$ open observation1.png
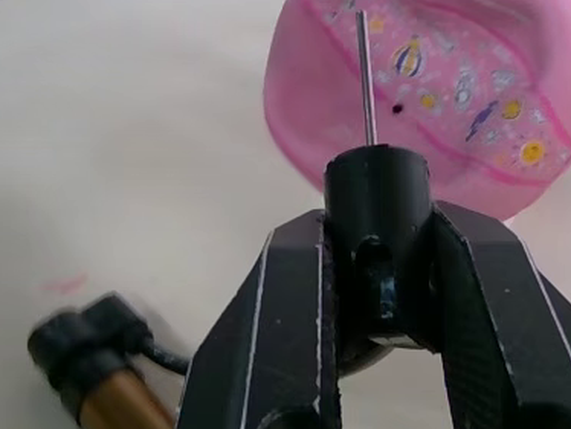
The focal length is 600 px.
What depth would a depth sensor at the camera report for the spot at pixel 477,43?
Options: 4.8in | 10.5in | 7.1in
10.5in
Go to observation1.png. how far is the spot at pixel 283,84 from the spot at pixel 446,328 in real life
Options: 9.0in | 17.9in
9.0in
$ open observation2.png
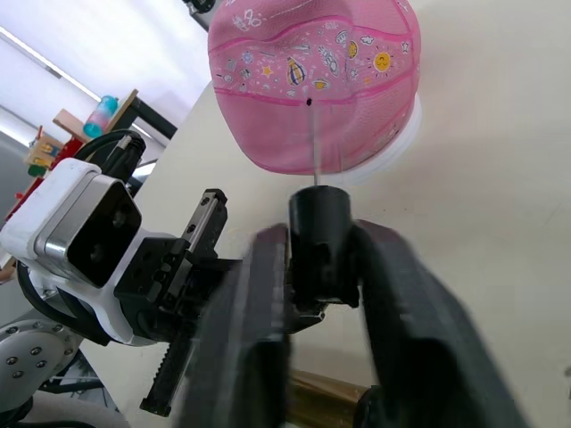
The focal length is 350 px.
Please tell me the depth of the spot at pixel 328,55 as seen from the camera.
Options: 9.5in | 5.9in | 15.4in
9.5in
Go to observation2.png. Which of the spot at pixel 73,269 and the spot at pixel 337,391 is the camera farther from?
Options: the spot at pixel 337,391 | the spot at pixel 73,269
the spot at pixel 337,391
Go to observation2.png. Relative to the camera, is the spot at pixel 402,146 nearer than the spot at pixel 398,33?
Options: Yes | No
No
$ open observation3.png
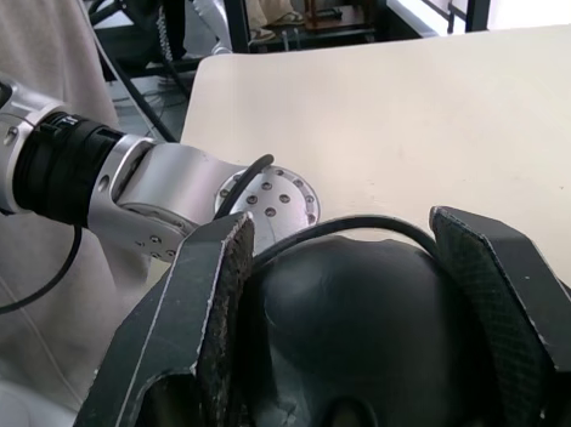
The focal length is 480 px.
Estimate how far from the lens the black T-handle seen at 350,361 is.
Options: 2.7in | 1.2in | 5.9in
2.7in
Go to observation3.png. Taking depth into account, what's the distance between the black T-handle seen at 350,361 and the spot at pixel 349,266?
0.6in
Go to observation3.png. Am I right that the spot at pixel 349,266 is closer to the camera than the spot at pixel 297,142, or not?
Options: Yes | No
Yes
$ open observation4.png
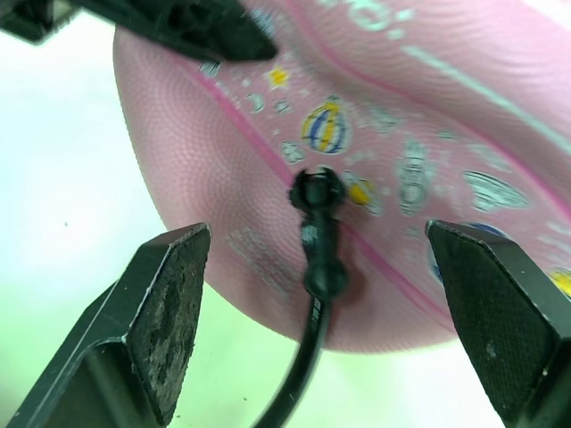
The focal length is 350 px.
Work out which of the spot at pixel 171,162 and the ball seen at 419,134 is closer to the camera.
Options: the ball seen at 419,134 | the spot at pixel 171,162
the ball seen at 419,134
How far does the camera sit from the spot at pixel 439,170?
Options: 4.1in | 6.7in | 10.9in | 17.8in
4.1in
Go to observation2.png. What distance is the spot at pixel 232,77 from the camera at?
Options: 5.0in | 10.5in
10.5in
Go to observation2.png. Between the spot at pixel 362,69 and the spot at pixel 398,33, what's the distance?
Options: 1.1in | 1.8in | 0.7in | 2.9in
1.1in
